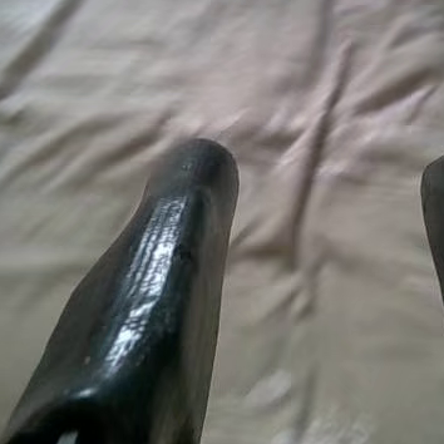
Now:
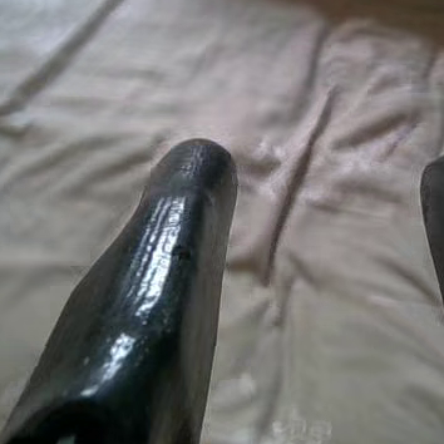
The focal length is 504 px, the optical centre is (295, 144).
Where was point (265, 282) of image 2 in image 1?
[291, 268]
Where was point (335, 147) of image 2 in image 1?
[356, 112]
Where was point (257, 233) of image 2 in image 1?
[280, 214]
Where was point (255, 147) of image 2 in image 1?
[269, 117]
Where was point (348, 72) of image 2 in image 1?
[364, 23]
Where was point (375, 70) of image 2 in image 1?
[394, 20]
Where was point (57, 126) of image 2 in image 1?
[52, 110]
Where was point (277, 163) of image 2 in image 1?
[295, 135]
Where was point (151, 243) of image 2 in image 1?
on the gripper
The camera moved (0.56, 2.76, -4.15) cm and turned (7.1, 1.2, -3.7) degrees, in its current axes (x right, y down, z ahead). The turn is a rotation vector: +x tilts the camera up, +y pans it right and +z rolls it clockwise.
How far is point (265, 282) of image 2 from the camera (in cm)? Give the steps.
Same point in image 1: (291, 268)
Lens distortion: small
Without the rotation = (291, 268) rotated by (-7.1, -1.2, 3.7) degrees = (270, 336)
Disparity in y = 336 - 282 = 54 px
Pixels from centre = 336 - 144 = 192 px
Depth = (focal length × move down - pixels from centre × move ahead) / disparity = (504 × 2.76 - 192 × (-4.15)) / 54 = (1391.04 - (-796.8)) / 54 = 2187.84 / 54 = 40.5 cm
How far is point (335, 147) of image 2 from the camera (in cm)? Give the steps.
Same point in image 1: (356, 112)
Lens distortion: small
Without the rotation = (356, 112) rotated by (-7.1, -1.2, 3.7) degrees = (345, 178)
Disparity in y = 178 - 147 = 31 px
Pixels from centre = 178 - 144 = 34 px
Depth = (focal length × move down - pixels from centre × move ahead) / disparity = (504 × 2.76 - 34 × (-4.15)) / 31 = (1391.04 - (-141.1)) / 31 = 1532.14 / 31 = 49.4 cm
